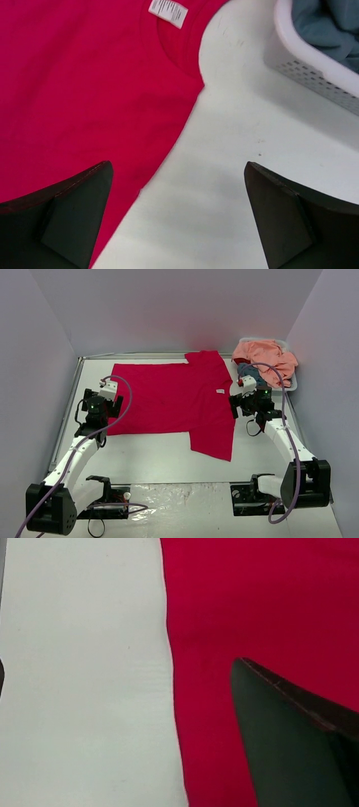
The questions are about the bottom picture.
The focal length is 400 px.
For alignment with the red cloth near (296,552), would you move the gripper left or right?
Right.

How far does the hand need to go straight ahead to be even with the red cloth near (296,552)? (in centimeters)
13.5 centimeters.

